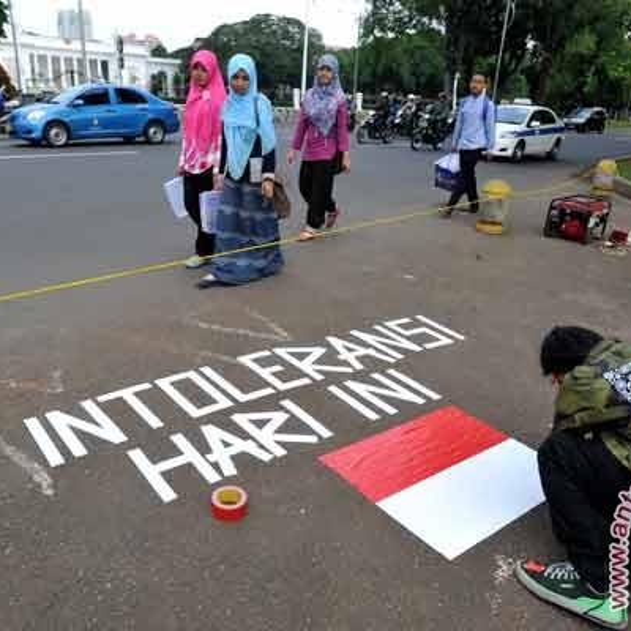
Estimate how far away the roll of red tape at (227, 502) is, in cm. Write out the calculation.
Endpoints: (210, 502), (248, 502)
Physical size ~ 14.7 cm
Size in the image = 248 - 210 = 38 px
Focal length ~ 630 px
Distance from the camera = focal length * physical size / size in the image = 630 * 14.7 / 38 = 243.7 cm
